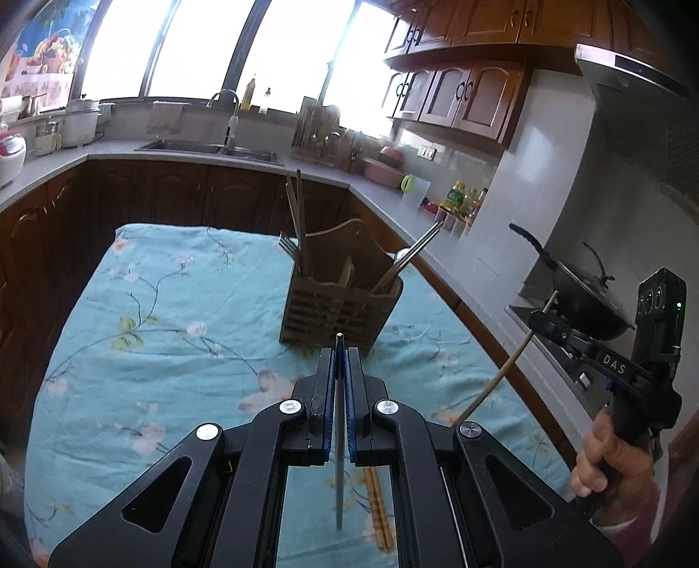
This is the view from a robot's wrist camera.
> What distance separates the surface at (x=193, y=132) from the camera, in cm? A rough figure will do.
135 centimeters
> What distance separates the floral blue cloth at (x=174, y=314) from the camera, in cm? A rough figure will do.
35 centimeters
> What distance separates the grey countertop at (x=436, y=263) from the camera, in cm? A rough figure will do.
74 centimeters
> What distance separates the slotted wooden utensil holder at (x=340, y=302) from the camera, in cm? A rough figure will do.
35 centimeters
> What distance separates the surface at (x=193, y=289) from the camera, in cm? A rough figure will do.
41 centimeters
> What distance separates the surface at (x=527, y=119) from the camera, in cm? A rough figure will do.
68 centimeters
